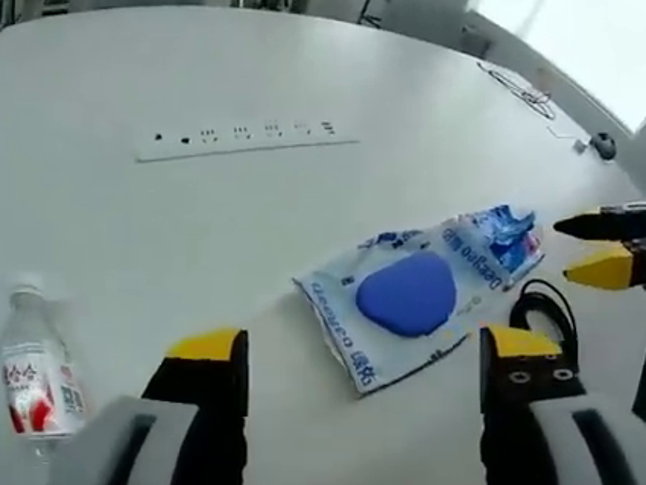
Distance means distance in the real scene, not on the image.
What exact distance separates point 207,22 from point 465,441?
2.755ft

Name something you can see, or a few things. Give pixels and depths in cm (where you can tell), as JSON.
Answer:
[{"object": "blue flowered tissue pack", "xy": [500, 239], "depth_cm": 34.9}, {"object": "small water bottle", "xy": [34, 374]}, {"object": "white table", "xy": [174, 225], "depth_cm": 26.5}, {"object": "long white power strip", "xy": [245, 134], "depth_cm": 36.6}, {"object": "coiled black cable", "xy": [544, 316]}]

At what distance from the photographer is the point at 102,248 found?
0.745 feet

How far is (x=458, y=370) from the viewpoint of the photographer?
0.26 meters

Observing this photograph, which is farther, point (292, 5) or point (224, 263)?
point (292, 5)

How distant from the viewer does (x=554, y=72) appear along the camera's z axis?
5.078 ft

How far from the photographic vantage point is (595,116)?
1404 millimetres

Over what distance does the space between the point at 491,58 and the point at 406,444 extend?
2640mm

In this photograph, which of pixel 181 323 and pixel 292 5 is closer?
pixel 181 323

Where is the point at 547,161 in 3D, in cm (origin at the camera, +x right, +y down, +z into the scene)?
(56.6, -18.6, 64.3)

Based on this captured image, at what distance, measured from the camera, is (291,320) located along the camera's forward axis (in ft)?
0.81

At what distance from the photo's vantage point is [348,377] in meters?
0.23

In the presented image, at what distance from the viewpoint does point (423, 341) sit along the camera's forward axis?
261 millimetres

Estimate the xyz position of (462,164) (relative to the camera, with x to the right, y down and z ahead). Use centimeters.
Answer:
(22.9, -12.4, 47.9)

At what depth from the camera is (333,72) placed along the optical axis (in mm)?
549

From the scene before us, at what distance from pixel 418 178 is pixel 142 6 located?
0.80m

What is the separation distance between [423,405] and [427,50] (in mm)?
1101

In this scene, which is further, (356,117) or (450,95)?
(450,95)
